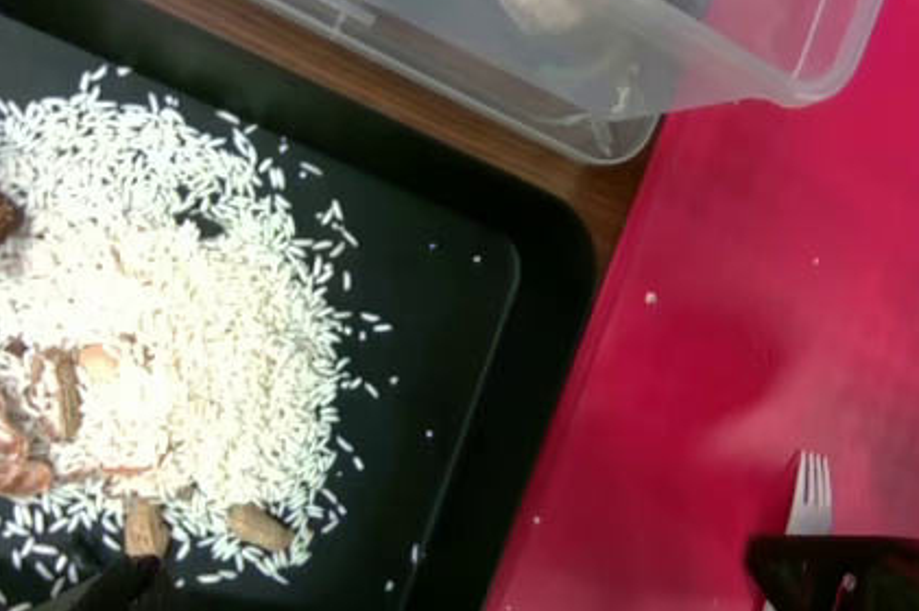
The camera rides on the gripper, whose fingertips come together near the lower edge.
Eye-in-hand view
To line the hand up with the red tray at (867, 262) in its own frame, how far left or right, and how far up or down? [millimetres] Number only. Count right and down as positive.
161, 40
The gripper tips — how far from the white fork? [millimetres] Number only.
274
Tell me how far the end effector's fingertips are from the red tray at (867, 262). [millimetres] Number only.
294
